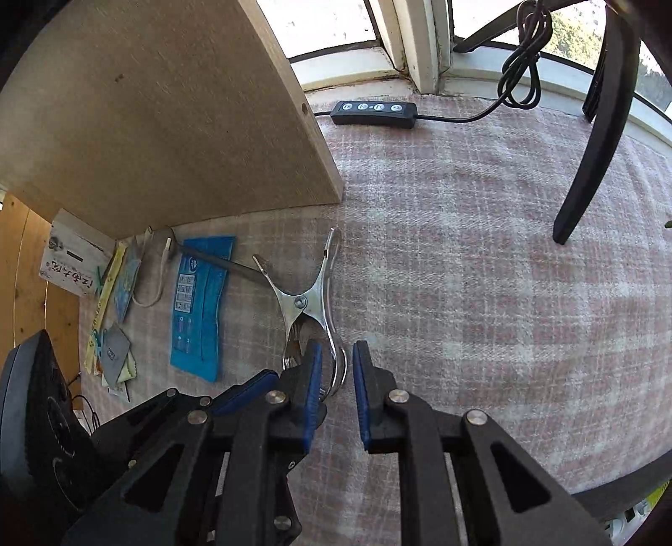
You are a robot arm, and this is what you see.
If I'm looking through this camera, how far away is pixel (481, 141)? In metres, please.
~0.150 metres
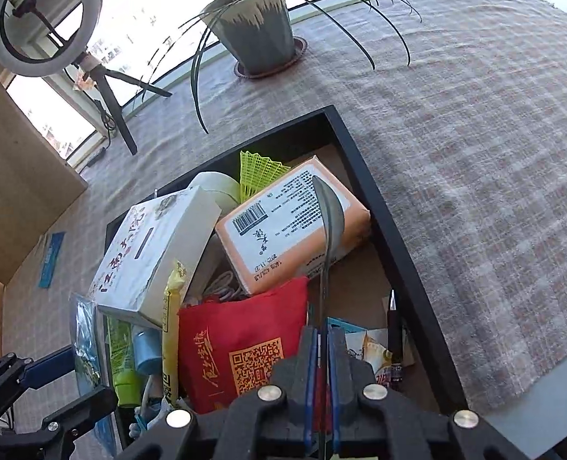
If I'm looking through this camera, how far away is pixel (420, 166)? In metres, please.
~0.275 metres
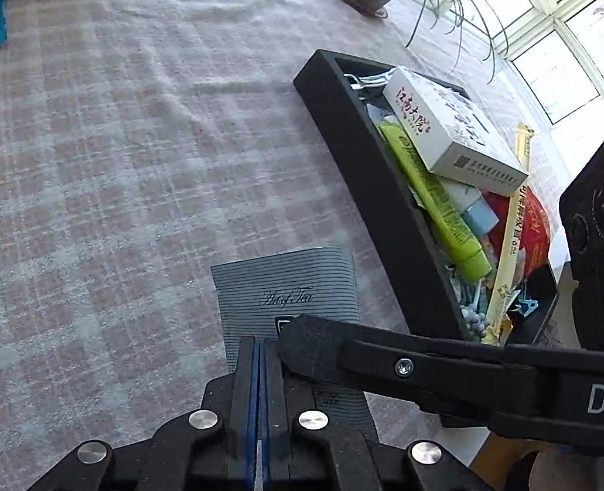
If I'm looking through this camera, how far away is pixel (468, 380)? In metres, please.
~0.074 metres
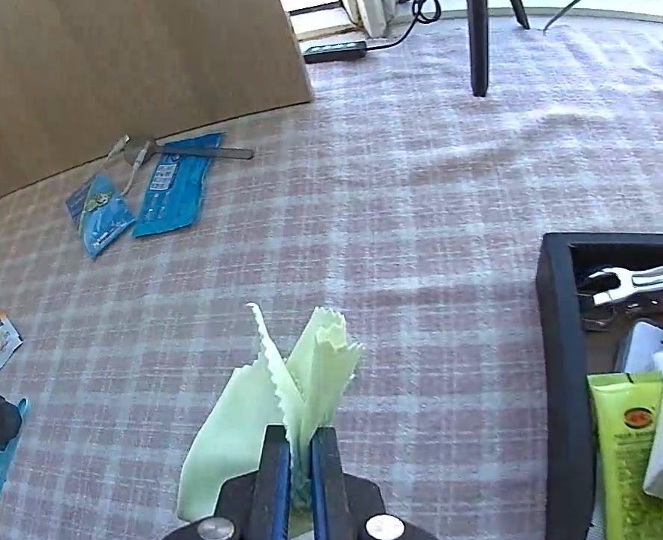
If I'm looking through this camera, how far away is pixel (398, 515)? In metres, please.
~0.216 metres
